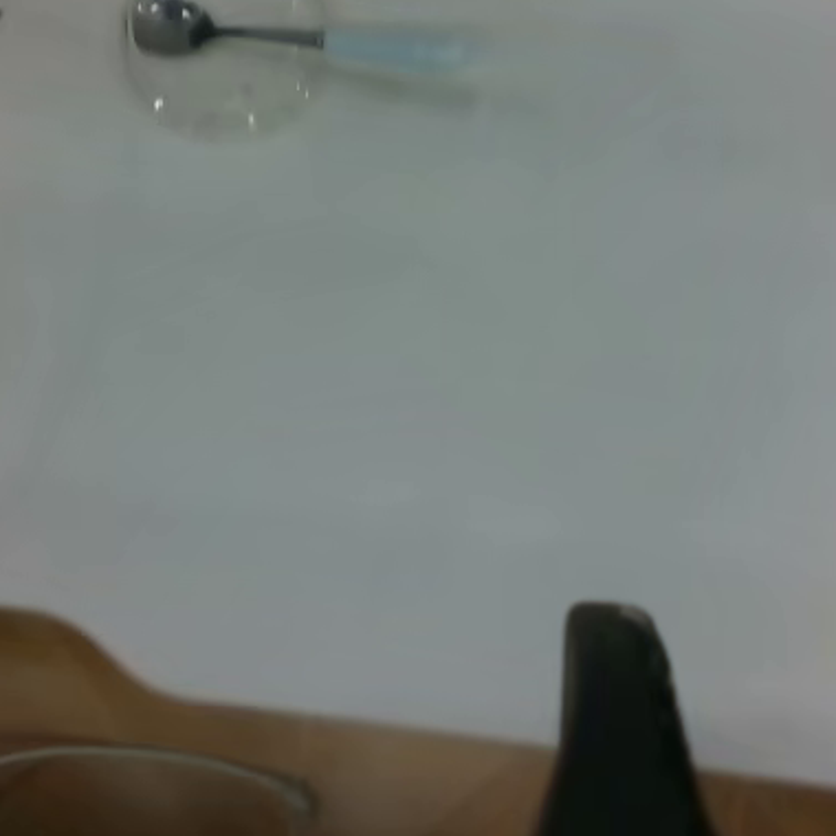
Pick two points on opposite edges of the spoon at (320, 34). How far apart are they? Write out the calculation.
Real size ≈ 14.0 cm
Endpoints: (130, 23), (470, 44)
Size in pixels = sqrt((470 - 130)^2 + (44 - 23)^2) = 341 px
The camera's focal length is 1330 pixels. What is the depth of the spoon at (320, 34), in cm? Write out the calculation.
Depth = focal length * real size / size in pixels = 1330 * 14.0 / 341 = 54.6 cm
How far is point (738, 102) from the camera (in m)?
0.531
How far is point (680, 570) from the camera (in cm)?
48.9
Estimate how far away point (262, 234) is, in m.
0.529
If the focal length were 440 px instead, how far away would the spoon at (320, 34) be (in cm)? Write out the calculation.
Depth = focal length * real size / size in pixels = 440 * 14.0 / 341 = 18.1 cm
